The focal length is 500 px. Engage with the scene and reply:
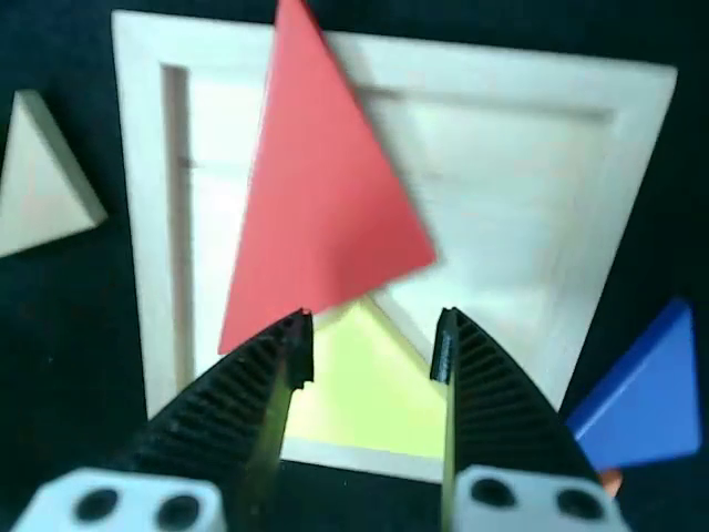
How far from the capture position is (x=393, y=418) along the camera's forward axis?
0.506 ft

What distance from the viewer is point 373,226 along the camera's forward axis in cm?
12.8

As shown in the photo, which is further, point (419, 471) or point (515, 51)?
point (419, 471)

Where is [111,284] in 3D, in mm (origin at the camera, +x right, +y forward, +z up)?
(-68, 146, -7)

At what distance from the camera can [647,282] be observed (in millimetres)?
133

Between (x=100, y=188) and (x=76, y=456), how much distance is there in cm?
10.0

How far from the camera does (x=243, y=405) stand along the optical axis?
96 mm

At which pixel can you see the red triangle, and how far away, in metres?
(321,198), 0.125 metres

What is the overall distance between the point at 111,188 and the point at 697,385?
16.9 centimetres

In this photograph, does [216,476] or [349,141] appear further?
[349,141]

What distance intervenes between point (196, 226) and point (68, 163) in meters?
0.035

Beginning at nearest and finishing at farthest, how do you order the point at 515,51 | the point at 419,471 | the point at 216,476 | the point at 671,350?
the point at 216,476 < the point at 515,51 < the point at 671,350 < the point at 419,471

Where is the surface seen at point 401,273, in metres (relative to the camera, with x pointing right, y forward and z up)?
(0.014, 0.132, -0.004)

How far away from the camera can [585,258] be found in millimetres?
125

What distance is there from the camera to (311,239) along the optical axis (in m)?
0.130

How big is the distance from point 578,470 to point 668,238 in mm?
76

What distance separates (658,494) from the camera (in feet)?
0.533

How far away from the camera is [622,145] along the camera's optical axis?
0.115 m
